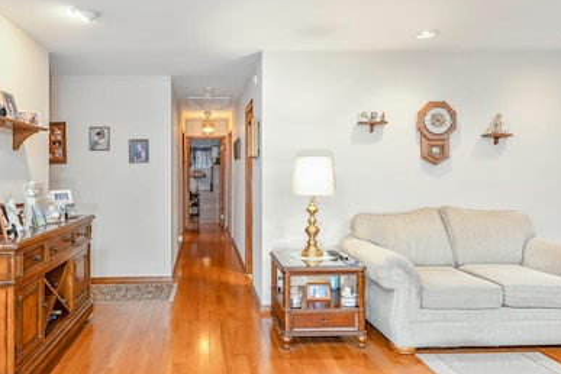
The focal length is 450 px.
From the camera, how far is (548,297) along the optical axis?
11.2 ft

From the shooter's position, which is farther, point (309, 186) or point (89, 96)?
point (89, 96)

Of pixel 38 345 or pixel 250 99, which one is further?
pixel 250 99

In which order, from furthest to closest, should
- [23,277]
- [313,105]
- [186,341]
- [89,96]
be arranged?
[89,96] → [313,105] → [186,341] → [23,277]

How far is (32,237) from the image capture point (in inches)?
95.2

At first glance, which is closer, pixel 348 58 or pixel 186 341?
pixel 186 341

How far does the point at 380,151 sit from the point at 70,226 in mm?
2753

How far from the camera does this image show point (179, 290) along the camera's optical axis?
471cm

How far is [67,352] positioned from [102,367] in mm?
384

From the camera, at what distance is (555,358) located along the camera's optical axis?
334 cm

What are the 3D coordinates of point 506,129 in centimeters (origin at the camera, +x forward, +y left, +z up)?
(440, -203, 53)

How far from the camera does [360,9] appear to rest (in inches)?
122

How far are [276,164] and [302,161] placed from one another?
53 centimetres

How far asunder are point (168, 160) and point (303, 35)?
2238mm

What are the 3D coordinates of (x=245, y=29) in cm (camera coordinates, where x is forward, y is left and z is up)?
(341, 28, 122)

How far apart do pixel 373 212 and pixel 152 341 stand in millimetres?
2228

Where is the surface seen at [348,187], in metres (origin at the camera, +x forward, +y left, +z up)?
(4.20, -0.60, 0.00)

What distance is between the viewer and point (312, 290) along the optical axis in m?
3.42

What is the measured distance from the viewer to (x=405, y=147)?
427 cm

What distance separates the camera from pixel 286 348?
328 cm

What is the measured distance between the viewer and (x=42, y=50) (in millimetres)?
3629

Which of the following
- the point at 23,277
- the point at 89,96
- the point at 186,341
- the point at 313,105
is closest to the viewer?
the point at 23,277

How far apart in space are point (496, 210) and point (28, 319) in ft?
12.7
